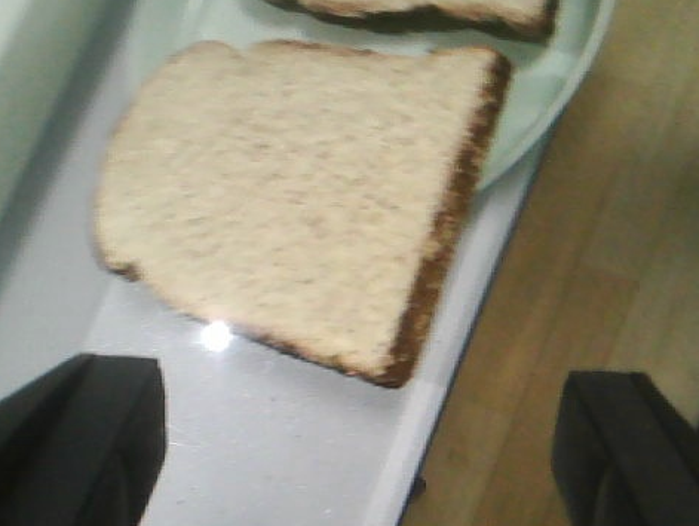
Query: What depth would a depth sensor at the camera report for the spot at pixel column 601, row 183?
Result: In this image, the depth of the spot at pixel column 601, row 183 is roughly 99.9cm.
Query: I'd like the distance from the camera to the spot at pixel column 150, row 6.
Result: The estimated depth of the spot at pixel column 150, row 6 from the camera is 30.1cm.
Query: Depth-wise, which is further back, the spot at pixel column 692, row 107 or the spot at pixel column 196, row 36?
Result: Of the spot at pixel column 692, row 107 and the spot at pixel column 196, row 36, the more distant from the viewpoint is the spot at pixel column 692, row 107.
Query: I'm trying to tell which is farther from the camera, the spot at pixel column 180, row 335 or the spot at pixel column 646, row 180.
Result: Of the spot at pixel column 180, row 335 and the spot at pixel column 646, row 180, the one farther from the camera is the spot at pixel column 646, row 180.
